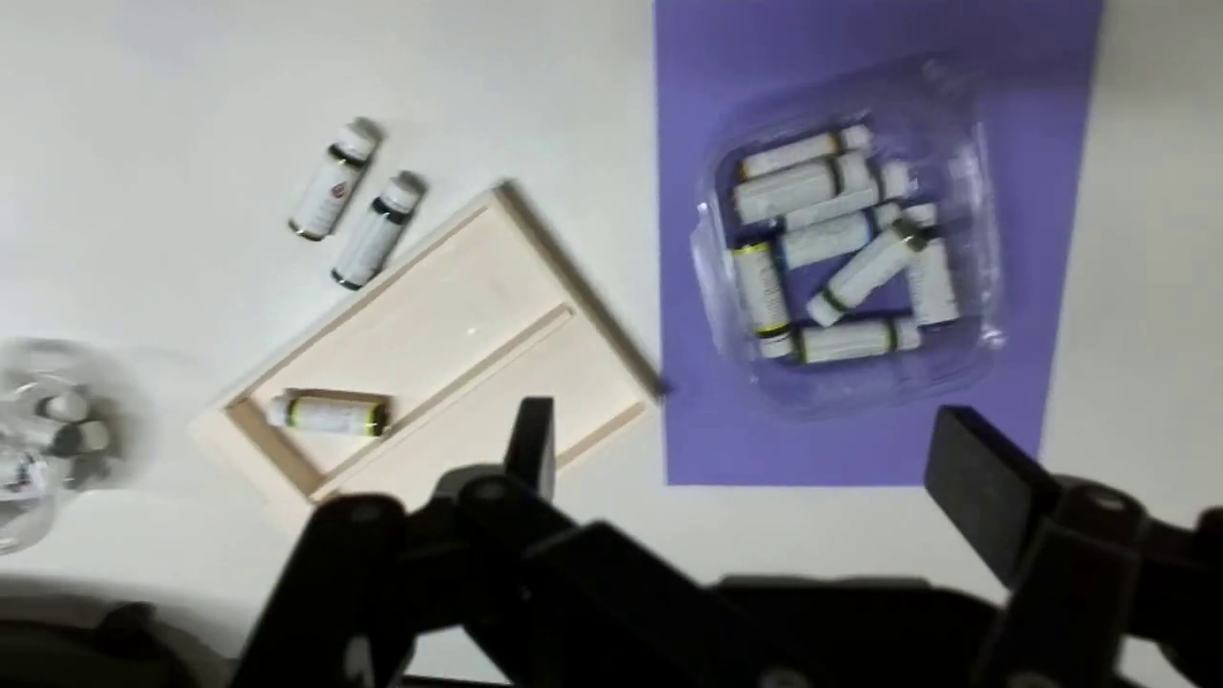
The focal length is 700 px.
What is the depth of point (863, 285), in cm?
42.1
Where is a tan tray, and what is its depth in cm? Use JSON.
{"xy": [478, 331], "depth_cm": 48.6}
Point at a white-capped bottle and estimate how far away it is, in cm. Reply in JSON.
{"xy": [384, 223], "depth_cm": 44.8}
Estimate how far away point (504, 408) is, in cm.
49.9
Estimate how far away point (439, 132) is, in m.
0.45
